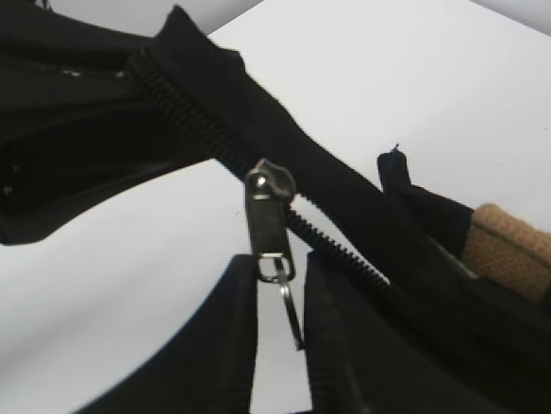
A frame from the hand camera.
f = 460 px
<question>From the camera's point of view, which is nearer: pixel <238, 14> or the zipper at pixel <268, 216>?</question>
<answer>The zipper at pixel <268, 216>.</answer>
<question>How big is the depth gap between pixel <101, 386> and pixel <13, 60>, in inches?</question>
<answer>9.1 inches.</answer>
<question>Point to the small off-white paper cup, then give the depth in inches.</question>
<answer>Not in view.</answer>
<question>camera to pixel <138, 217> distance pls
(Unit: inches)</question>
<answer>17.0 inches.</answer>
